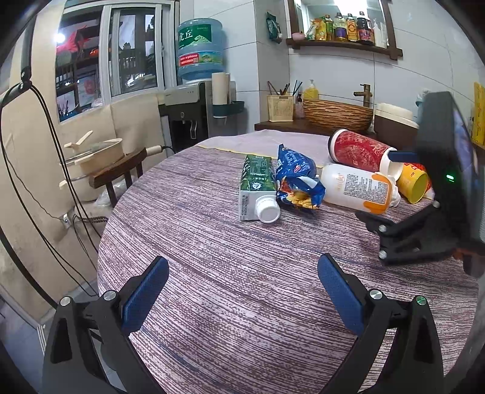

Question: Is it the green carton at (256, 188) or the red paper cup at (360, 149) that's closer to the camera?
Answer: the green carton

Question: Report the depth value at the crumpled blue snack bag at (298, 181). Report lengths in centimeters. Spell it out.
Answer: twenty-two centimetres

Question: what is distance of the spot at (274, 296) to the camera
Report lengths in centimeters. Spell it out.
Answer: sixteen centimetres

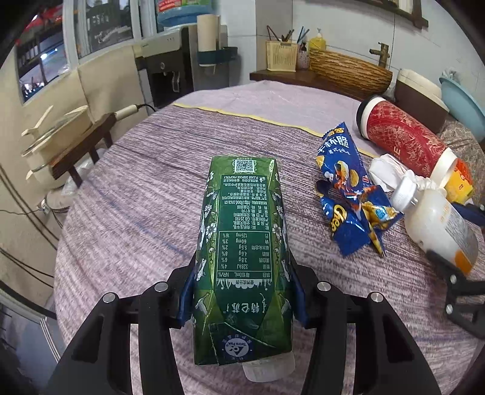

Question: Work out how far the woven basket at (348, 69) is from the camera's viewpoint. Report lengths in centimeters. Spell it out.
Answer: forty-six centimetres

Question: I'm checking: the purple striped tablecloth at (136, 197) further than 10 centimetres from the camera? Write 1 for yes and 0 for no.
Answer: 1

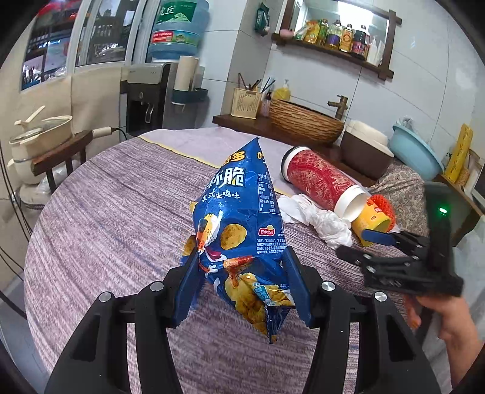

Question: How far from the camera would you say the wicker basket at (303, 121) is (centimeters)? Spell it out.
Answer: sixty-nine centimetres

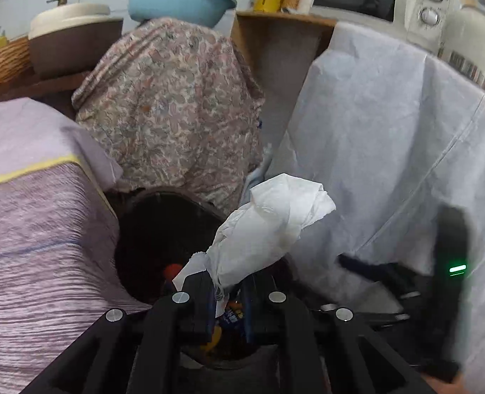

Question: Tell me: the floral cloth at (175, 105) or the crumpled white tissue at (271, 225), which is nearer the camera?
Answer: the crumpled white tissue

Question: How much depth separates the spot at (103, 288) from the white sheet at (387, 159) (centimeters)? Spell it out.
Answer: eighteen centimetres

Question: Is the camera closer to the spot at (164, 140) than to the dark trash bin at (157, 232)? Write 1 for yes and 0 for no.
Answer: 0

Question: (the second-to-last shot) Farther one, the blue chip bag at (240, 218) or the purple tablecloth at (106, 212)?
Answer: the purple tablecloth

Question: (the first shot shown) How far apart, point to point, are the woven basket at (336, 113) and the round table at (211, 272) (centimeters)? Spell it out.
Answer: eighty-one centimetres

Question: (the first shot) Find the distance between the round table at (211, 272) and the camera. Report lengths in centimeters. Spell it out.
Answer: eighteen centimetres

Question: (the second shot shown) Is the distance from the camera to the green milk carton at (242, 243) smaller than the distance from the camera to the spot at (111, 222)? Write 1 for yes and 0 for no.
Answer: 1

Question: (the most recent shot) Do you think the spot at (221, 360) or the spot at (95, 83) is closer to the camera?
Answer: the spot at (221, 360)

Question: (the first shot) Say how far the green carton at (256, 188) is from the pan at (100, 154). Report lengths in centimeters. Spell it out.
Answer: fifty-seven centimetres

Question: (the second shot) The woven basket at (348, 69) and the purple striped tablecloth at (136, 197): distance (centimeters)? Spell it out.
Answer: seventy-four centimetres

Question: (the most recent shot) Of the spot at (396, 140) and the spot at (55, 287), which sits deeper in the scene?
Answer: the spot at (396, 140)

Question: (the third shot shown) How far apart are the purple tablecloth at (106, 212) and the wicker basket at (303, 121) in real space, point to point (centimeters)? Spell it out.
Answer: seventy-four centimetres

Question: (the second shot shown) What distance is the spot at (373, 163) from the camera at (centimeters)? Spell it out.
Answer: nineteen centimetres

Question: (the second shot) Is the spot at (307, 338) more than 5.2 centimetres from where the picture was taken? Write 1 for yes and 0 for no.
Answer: 1

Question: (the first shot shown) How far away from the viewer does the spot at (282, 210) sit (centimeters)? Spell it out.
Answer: twenty-seven centimetres

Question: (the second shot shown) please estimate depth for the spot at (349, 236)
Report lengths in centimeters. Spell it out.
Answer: thirteen centimetres

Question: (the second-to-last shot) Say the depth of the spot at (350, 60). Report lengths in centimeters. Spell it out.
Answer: seventy centimetres

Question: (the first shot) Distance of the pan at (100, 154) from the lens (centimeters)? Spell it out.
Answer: forty-seven centimetres

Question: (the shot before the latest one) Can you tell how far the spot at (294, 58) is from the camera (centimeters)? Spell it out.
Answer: eighty-eight centimetres

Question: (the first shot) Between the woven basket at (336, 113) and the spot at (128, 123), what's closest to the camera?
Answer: the woven basket at (336, 113)

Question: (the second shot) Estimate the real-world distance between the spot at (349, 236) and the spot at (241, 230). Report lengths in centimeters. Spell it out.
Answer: ten centimetres

